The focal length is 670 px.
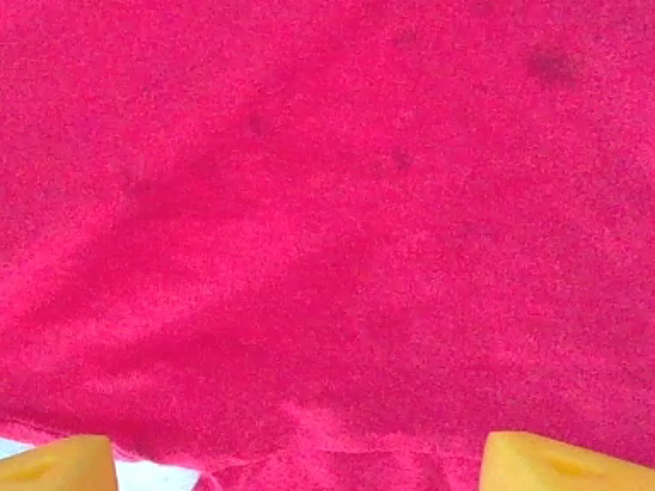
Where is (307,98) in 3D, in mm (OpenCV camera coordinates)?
(-6, -48, 215)

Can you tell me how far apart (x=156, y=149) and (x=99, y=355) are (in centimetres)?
7.7

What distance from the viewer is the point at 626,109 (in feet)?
0.657

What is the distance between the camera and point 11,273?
24.5cm

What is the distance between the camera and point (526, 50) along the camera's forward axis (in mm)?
204

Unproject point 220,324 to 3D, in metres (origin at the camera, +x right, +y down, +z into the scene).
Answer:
(-0.037, 0.027, 0.229)

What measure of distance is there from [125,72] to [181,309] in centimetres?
8.6

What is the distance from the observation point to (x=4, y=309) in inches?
9.65

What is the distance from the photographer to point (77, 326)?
0.239 meters

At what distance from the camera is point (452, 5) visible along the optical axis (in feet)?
0.677

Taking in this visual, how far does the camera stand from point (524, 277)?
211 millimetres

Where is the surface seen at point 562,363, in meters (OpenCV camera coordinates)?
(0.071, 0.036, 0.211)

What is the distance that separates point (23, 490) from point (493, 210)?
16.5cm

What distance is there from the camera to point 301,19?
215 millimetres

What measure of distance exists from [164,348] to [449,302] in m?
0.099

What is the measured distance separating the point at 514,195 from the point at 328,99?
0.213ft

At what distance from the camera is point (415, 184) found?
0.699ft
